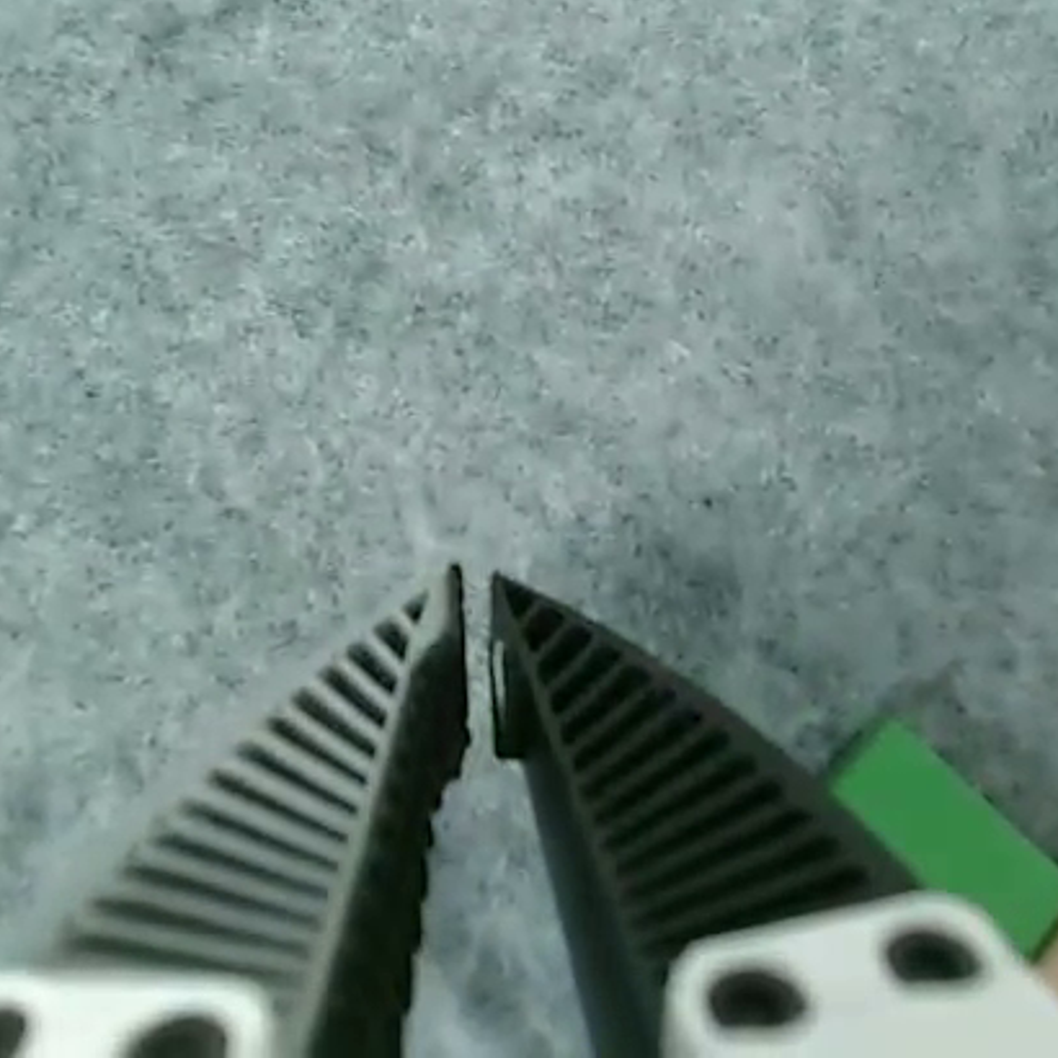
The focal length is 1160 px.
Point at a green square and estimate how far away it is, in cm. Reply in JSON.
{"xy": [953, 834], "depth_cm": 16.4}
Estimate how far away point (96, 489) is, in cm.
17.2
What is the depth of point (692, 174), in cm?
19.2
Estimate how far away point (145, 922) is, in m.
0.080
